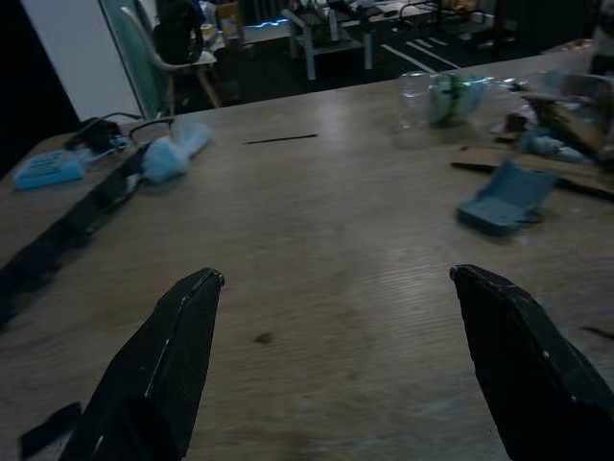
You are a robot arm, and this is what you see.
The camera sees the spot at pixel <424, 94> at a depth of 46.6 centimeters.
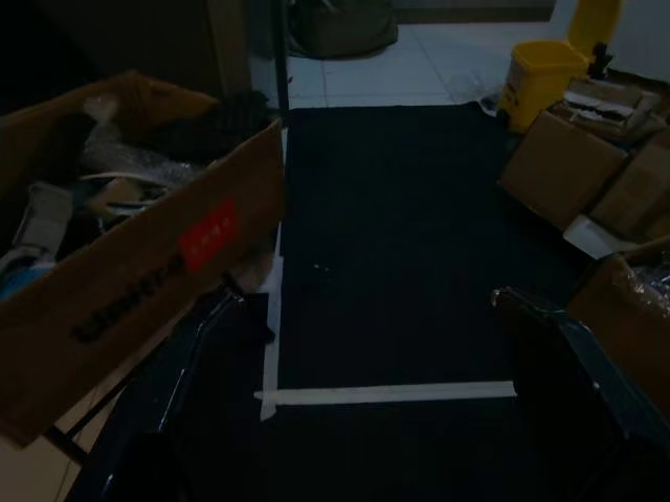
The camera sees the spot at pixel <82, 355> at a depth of 46.8 centimeters.
